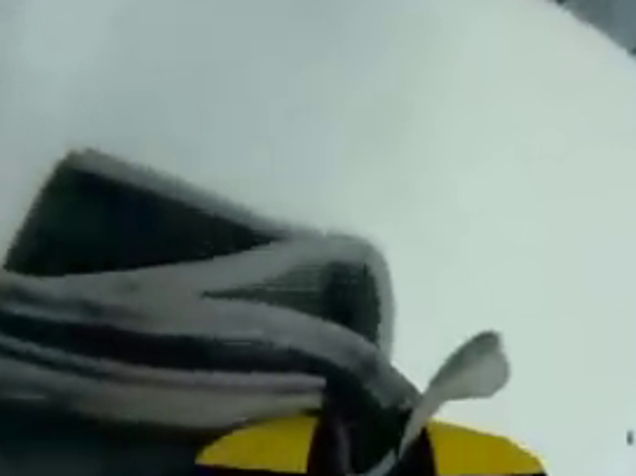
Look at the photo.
Query: What's the z-distance of the white table at (350, 116) from the camera?
A. 32 centimeters
B. 58 centimeters
C. 192 centimeters
D. 106 centimeters
Result: A
Query: Which one is less deep in the scene, the point at (432, 338) or the point at (381, 116)?
A. the point at (432, 338)
B. the point at (381, 116)
Result: A
Query: What distance separates the point at (102, 205) from the camera?
A. 10 centimeters
B. 22 centimeters
Result: B
Query: Which sits closer to the camera, the point at (50, 123) or the point at (571, 50), in this frame?
A. the point at (50, 123)
B. the point at (571, 50)
Result: A
